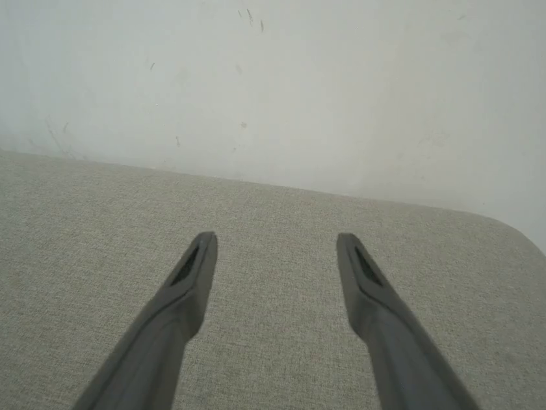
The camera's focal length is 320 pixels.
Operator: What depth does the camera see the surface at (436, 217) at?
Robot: ~43.0 cm.
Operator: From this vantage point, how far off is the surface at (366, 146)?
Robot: ~53.3 cm.
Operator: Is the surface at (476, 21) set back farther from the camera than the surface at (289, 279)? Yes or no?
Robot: Yes.
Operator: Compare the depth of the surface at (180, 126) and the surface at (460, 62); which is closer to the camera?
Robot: The surface at (460, 62).
